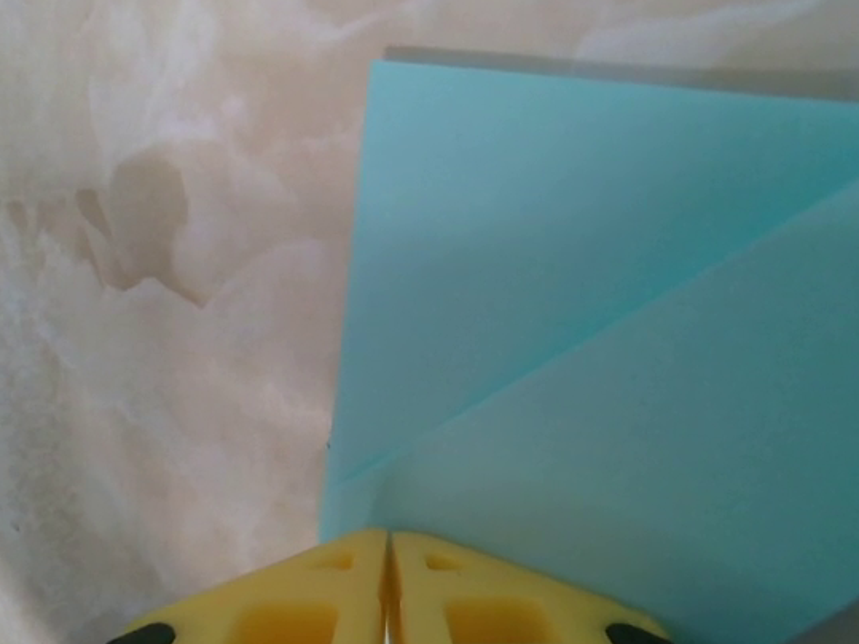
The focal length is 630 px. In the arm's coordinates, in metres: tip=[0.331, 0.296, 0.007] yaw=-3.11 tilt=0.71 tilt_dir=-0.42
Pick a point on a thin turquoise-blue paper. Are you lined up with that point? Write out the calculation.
Thin turquoise-blue paper: at (620, 370)
Spot straight below the gripper: (396, 557)
Error right in the image ~ 0.032 m
Error up in the image ~ 0.034 m
Image right, in the arm's axes = (cos(yaw), sin(yaw)) = (cos(-3.11), sin(-3.11)) = (-1.000, -0.032)
Image up, in the arm's axes = (-sin(yaw), cos(yaw)) = (0.032, -1.000)
Move = error right * image right + error up * image up = 0.032 * (-1.000, -0.032) + 0.034 * (0.032, -1.000) = (-0.031, -0.035) m
New position = tip + move = (0.331, 0.296) + (-0.031, -0.035) = (0.300, 0.261) m
Length of the move = sqrt((-0.031)**2 + (-0.035)**2) = 0.047 m
Lined up (within 0.02 m)? 0.047 >= 0.02, so no
